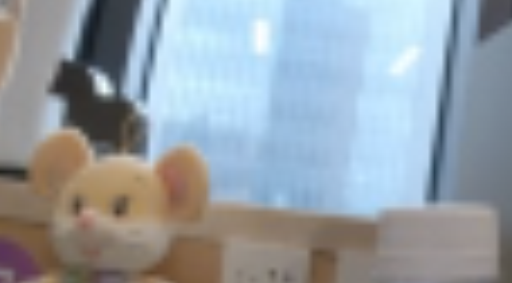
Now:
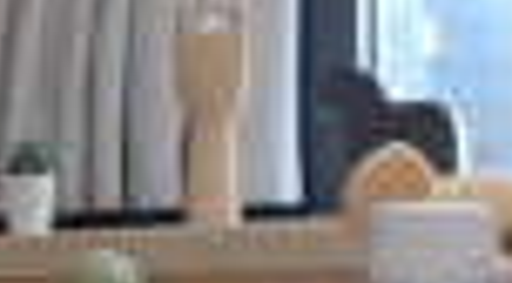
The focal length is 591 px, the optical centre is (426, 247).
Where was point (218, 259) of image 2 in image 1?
out of view
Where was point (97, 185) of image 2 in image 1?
out of view
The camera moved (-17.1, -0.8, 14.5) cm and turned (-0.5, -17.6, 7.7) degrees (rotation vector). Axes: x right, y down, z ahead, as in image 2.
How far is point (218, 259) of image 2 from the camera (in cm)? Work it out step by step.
Match in image 1: out of view, so can't triangulate
Depth by eye ≈ 47.4 cm
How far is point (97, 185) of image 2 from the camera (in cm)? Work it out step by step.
Match in image 1: out of view, so can't triangulate
Depth by eye ≈ 73.7 cm
